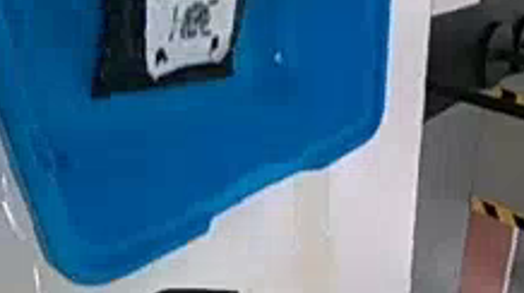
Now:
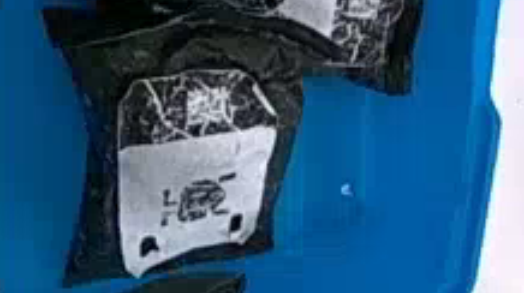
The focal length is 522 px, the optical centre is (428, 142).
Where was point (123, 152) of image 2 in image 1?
[152, 1]
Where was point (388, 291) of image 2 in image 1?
[324, 124]
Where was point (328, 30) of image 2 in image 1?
out of view
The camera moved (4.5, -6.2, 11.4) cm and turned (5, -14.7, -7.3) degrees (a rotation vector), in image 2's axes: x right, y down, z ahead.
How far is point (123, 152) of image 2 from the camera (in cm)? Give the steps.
Same point in image 1: (152, 1)
Lens distortion: small
With the camera's turn undone = (152, 1) rotated by (-5, 14.7, 7.3) degrees = (324, 37)
Disparity in x = 324 - 123 = 201 px
Pixels from centre = 324 - 428 = -104 px
Depth = (focal length * move right - pixels from centre * move ahead) / disparity = (522 * 4.5 - (-104) * 11.4) / 201 = (2349 - (-1185.6)) / 201 = 3534.6 / 201 = 17.6 cm
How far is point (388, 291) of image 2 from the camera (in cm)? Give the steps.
Same point in image 1: (324, 124)
Lens distortion: small
With the camera's turn undone = (324, 124) rotated by (-5, 14.7, 7.3) degrees = (459, 165)
Disparity in y = 165 - 291 = -126 px
Pixels from centre = 165 - 142 = 23 px
Depth = (focal length * move down - pixels from centre * move ahead) / disparity = (522 * (-6.2) - 23 * 11.4) / (-126) = (-3236.4 - 262.2) / (-126) = -3498.6 / (-126) = 27.8 cm
